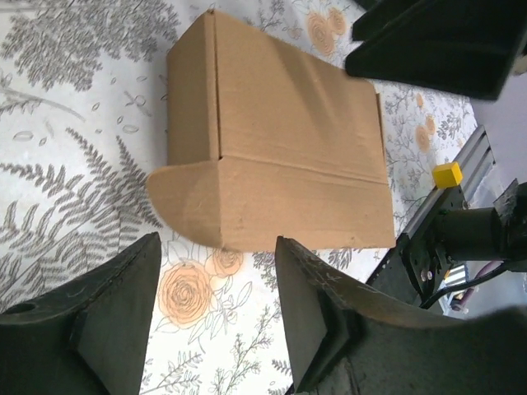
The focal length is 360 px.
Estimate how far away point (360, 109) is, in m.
0.283
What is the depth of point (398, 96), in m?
0.445
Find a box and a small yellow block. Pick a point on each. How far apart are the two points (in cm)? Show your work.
Box: at (273, 173), depth ≈ 20.8 cm
Small yellow block: at (448, 176), depth ≈ 46.6 cm
Offset across the image ≈ 26.9 cm
Depth offset = 46.6 − 20.8 = 25.8 cm
Distance = √(offset across the image² + depth offset²) = √(26.9² + 25.8²) = 37.3 cm
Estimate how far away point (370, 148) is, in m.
0.282
